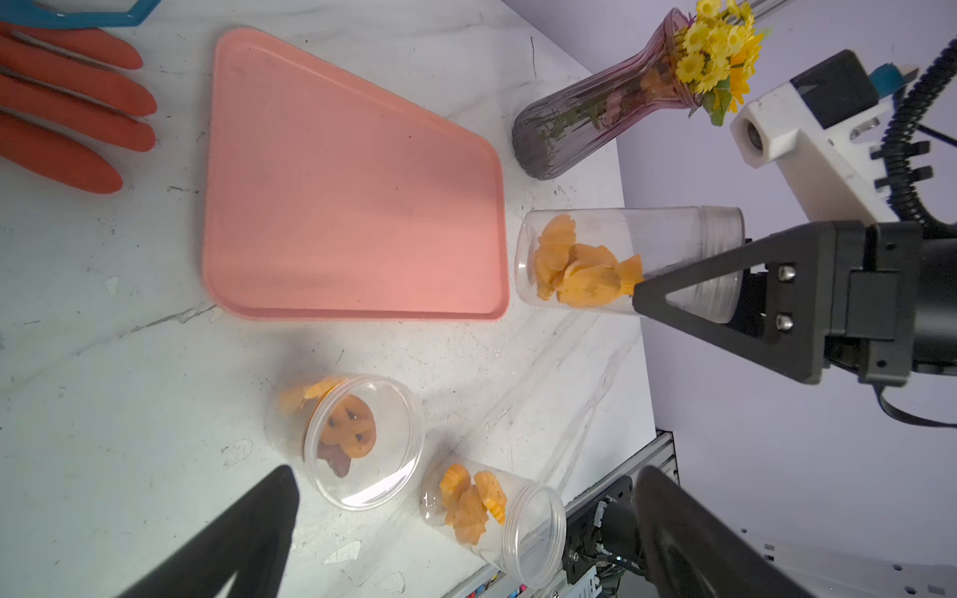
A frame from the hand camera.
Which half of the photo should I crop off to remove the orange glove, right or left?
Left
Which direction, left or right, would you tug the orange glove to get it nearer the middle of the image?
Right
